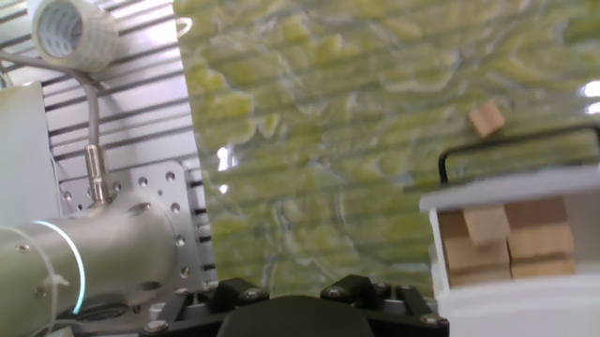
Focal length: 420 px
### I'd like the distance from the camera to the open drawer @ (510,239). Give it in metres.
0.357 metres, roughly.

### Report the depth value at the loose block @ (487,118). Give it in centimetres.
Maybe 47.6 centimetres.

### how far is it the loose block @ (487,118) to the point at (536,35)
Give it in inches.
Just about 4.5 inches.

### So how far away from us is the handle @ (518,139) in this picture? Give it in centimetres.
Looks like 49.4 centimetres.

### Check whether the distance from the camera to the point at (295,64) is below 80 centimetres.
yes

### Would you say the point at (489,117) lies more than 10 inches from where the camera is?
yes

